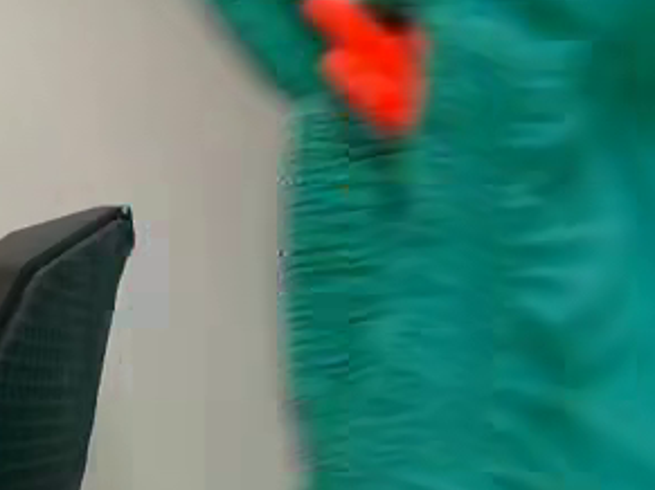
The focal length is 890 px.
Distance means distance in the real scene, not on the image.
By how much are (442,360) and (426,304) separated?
12mm

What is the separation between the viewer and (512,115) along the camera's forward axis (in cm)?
18.7

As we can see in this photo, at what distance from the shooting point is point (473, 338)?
6.54 inches

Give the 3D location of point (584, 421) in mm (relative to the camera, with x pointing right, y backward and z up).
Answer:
(46, -162, -31)

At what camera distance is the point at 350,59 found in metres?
0.198

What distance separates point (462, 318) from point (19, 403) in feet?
0.355

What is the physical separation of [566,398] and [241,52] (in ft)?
0.363

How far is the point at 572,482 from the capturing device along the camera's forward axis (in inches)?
6.10

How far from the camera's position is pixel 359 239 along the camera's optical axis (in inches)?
6.98

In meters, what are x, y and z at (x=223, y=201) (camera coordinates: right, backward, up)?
(-0.021, -0.182, 0.009)

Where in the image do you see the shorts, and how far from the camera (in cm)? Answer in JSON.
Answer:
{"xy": [597, 171], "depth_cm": 19.5}

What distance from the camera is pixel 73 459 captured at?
3.28 inches

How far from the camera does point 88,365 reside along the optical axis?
88mm

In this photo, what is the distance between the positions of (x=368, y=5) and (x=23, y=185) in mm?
91

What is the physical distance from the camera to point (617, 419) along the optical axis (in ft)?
0.538
